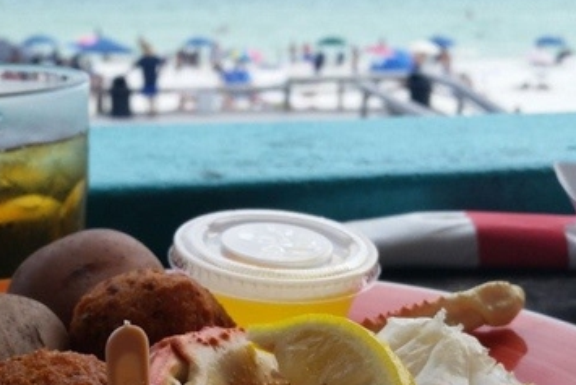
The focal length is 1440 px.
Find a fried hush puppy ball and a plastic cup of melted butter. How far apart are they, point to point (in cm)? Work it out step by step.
Fried hush puppy ball: pixel (143, 309), depth ≈ 41.8 cm
Plastic cup of melted butter: pixel (275, 262), depth ≈ 47.3 cm
Gap across the image ≈ 3.9 cm
Depth gap = 47.3 − 41.8 = 5.5 cm
Straight-line distance = √(gap across the image² + depth gap²) = √(3.9² + 5.5²) = 6.7 cm
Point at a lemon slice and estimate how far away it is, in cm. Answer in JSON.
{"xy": [344, 377], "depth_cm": 40.5}
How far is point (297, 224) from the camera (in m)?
0.509
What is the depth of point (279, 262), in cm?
47.4
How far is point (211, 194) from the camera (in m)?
0.621
